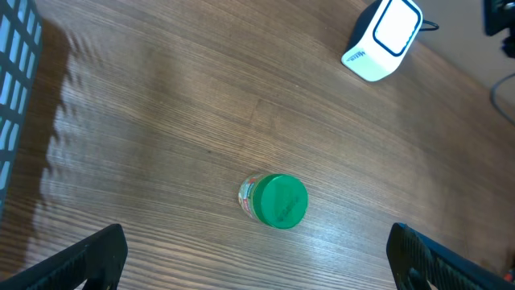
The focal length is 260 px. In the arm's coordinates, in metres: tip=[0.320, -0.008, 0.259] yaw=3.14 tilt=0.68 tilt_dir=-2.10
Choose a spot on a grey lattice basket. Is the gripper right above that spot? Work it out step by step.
Grey lattice basket: at (20, 18)
Where the gripper would land: (178, 192)
Error right in the image ≈ -0.146 m
Error up in the image ≈ 0.154 m
Image right, in the arm's axes = (cos(yaw), sin(yaw)) = (cos(3.14), sin(3.14)) = (-1.000, 0.002)
Image up, in the arm's axes = (-sin(yaw), cos(yaw)) = (-0.002, -1.000)
Move = error right × image right + error up × image up = -0.146 × (-1.000, 0.002) + 0.154 × (-0.002, -1.000) = (0.146, -0.154) m
New position = tip + move = (0.320, -0.008) + (0.146, -0.154) = (0.466, -0.162) m
Distance to move = √(0.146² + (-0.154)²) = 0.212 m
Lined up (within 0.02 m)? 0.212 ≥ 0.02, so no
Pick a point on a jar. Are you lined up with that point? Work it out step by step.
Jar: at (272, 194)
Where the gripper would land: (178, 192)
Error right in the image ≈ 0.099 m
Error up in the image ≈ 0.002 m
Image right, in the arm's axes = (cos(yaw), sin(yaw)) = (cos(3.14), sin(3.14)) = (-1.000, 0.002)
Image up, in the arm's axes = (-sin(yaw), cos(yaw)) = (-0.002, -1.000)
Move = error right × image right + error up × image up = 0.099 × (-1.000, 0.002) + 0.002 × (-0.002, -1.000) = (-0.099, -0.002) m
New position = tip + move = (0.320, -0.008) + (-0.099, -0.002) = (0.221, -0.010) m
Distance to move = √((-0.099)² + (-0.002)²) = 0.099 m
Lined up (within 0.02 m)? 0.099 ≥ 0.02, so no
